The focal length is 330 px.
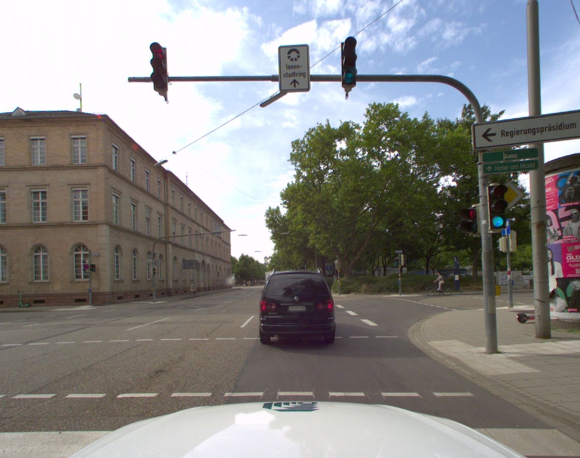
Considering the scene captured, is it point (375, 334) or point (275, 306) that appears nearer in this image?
point (275, 306)

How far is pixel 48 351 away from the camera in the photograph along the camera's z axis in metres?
7.18

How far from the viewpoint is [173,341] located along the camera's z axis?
7844 millimetres

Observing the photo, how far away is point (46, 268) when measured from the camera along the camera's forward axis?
79.5 feet

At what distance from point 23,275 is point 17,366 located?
904 inches

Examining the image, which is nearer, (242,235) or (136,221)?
(136,221)

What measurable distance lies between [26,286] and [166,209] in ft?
52.0

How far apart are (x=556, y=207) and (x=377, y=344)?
219 inches

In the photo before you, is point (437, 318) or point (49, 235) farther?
point (49, 235)

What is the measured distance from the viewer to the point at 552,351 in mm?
5934

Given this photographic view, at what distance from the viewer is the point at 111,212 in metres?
25.6

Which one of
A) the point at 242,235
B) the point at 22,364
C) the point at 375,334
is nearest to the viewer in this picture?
the point at 22,364

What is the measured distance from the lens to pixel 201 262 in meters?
49.9

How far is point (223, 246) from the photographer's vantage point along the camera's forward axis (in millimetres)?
69808

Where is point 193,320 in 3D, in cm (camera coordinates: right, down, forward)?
(-362, 337, 1200)

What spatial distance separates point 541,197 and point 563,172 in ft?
5.06

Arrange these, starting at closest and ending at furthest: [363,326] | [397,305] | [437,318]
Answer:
1. [363,326]
2. [437,318]
3. [397,305]

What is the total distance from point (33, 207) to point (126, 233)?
6335 millimetres

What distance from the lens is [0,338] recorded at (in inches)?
369

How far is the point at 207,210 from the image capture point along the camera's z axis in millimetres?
55661

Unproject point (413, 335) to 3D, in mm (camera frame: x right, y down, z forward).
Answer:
(3197, 2735, 8401)

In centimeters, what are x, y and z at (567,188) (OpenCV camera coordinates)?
(657, -89, 821)

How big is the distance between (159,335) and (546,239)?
9.58 m
